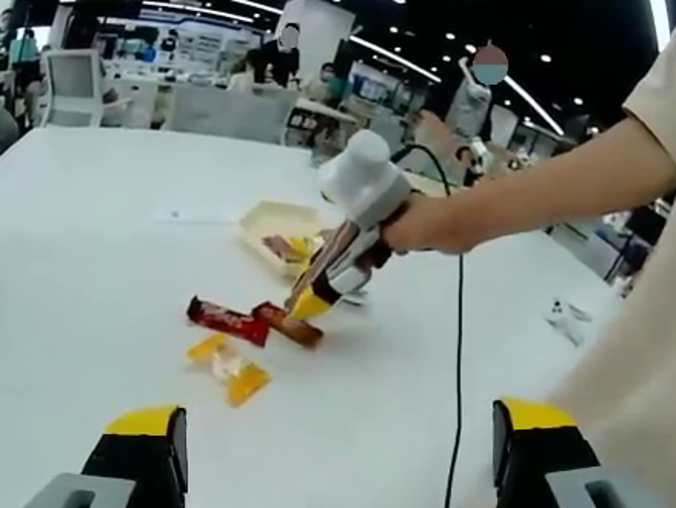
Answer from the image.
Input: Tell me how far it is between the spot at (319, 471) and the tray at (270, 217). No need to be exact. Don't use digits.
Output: Forty-five centimetres
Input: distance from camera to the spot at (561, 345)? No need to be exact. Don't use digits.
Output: Fifty-seven centimetres
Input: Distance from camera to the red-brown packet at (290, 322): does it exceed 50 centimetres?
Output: No
